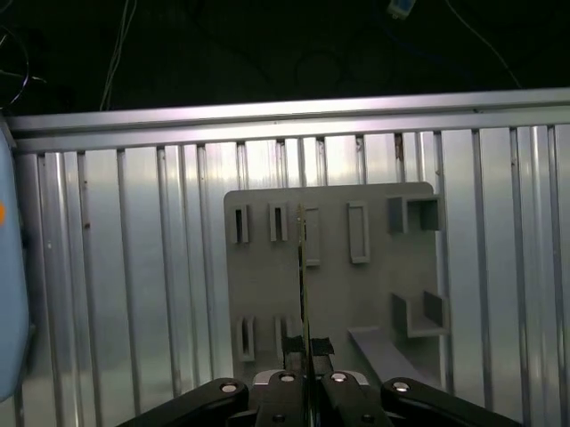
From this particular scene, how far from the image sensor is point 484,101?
35.5cm

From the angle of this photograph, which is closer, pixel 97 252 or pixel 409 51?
pixel 97 252

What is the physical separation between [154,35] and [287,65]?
17.99 inches

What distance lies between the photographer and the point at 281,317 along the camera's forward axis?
34.2cm

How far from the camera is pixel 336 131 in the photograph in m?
0.354

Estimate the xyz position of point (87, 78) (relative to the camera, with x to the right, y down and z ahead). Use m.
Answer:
(-0.659, -0.466, 1.166)

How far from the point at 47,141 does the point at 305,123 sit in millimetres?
256

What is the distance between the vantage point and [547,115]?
0.356 metres

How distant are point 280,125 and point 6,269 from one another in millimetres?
282

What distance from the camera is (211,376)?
0.352 metres

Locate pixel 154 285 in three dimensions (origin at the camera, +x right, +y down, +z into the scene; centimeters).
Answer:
(-13.0, 6.7, 35.1)

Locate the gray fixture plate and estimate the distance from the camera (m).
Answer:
(338, 303), 0.347 m

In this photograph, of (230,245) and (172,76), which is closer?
(230,245)

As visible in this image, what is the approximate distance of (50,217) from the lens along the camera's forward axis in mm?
347

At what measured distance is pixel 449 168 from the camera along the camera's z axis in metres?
0.356

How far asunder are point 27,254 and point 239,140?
0.779ft

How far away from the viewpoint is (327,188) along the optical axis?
346 mm

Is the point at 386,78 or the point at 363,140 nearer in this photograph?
the point at 363,140
